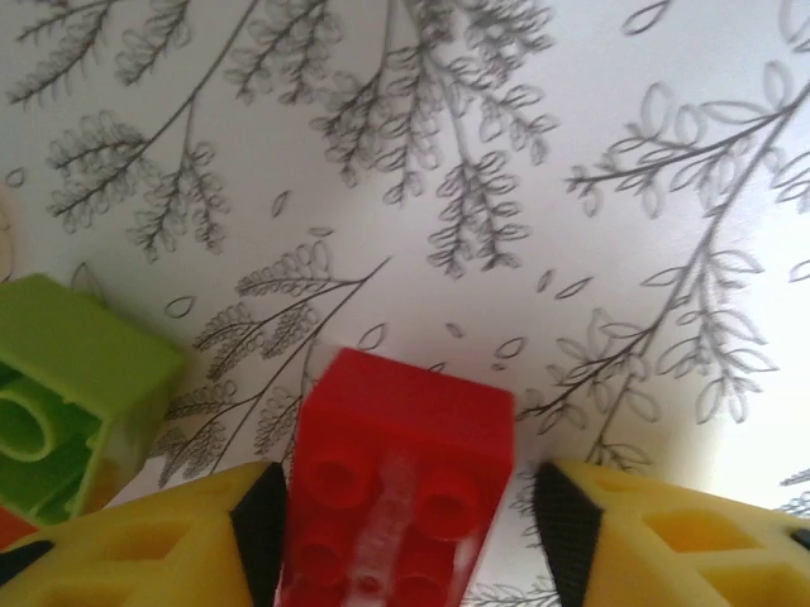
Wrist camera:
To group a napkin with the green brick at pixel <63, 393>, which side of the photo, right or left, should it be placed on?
left

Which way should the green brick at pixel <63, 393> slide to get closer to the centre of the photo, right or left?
right

